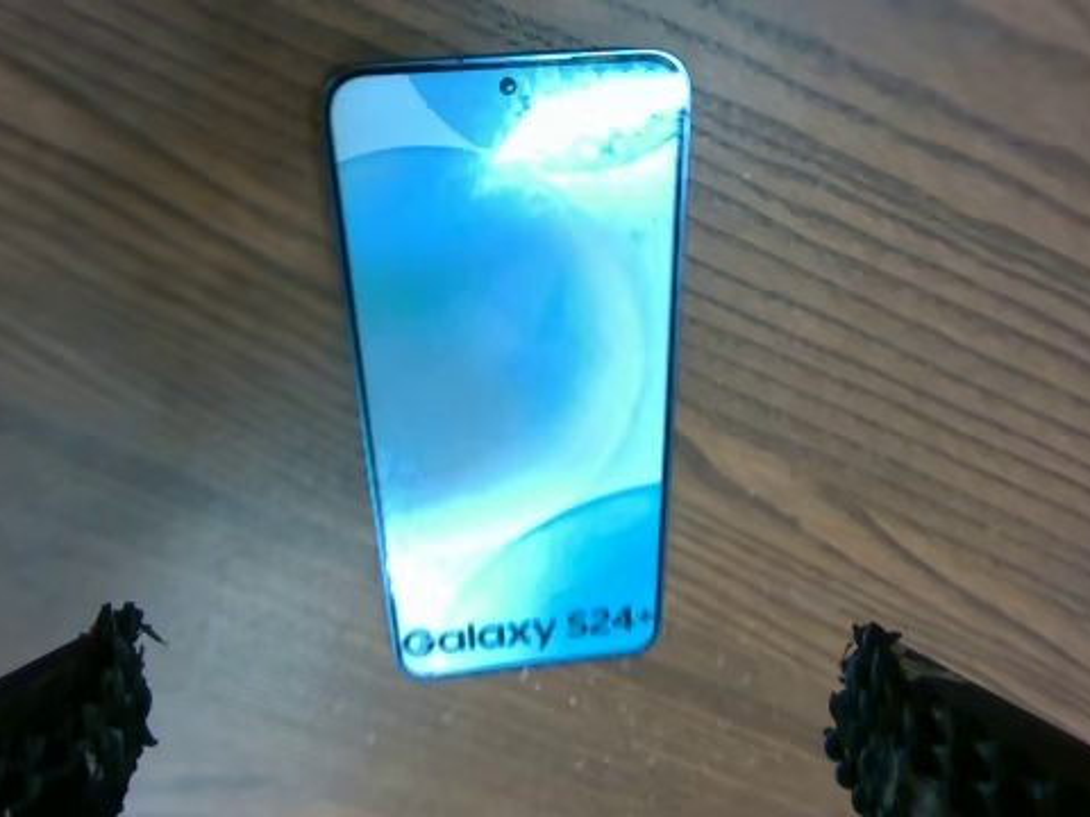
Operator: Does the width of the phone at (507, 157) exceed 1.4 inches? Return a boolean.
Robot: true
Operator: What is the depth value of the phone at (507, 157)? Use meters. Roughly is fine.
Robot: 0.15 meters
